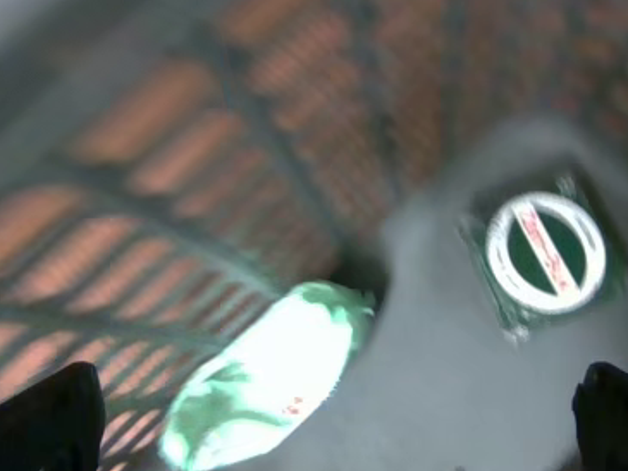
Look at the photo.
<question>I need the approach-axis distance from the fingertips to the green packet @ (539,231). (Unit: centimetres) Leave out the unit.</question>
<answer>16.8</answer>
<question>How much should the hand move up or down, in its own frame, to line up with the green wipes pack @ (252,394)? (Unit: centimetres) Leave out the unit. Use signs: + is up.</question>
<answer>-11.3</answer>
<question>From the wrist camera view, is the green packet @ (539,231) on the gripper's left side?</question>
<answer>No</answer>
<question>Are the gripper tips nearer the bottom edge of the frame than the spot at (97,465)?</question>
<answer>No</answer>
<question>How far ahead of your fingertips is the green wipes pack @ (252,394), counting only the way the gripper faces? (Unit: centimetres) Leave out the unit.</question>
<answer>11.1</answer>
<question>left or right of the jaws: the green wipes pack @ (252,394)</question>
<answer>left</answer>
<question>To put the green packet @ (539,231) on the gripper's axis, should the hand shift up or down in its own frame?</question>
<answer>down</answer>
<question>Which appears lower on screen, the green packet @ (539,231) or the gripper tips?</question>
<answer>The gripper tips</answer>
